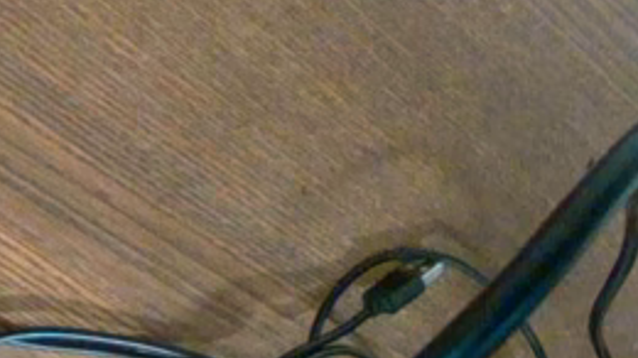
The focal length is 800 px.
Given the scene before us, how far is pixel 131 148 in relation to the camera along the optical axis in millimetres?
252

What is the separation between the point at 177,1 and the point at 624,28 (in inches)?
7.19

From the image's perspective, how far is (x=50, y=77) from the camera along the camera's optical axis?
0.791 feet

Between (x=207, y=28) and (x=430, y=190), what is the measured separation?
10.0 centimetres

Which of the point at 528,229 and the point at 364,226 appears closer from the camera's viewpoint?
the point at 364,226

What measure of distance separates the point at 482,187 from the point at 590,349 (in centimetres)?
8.1

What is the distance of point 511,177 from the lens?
32.1 cm

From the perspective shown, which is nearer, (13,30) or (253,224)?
(13,30)

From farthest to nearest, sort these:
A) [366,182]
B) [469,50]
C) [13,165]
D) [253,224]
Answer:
[469,50] > [366,182] > [253,224] > [13,165]

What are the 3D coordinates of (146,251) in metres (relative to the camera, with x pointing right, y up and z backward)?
(-0.056, -0.023, -0.253)

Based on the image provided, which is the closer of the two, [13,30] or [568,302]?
[13,30]

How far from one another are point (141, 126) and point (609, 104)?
0.620 feet

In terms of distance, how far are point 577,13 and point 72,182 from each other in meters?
0.206

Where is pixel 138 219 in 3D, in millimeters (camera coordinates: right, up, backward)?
(-58, -13, -252)

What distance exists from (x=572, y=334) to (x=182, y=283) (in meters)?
0.161

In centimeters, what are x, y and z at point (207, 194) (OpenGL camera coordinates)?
(-3.7, -0.5, -26.4)

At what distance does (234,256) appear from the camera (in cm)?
26.7

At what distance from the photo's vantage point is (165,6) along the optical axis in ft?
0.855

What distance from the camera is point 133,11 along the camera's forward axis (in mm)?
255

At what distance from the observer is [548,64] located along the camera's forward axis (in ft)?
1.085

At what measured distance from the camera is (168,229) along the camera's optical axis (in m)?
0.257

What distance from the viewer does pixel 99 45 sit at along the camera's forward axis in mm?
249

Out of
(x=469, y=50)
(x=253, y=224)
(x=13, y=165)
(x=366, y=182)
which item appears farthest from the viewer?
(x=469, y=50)
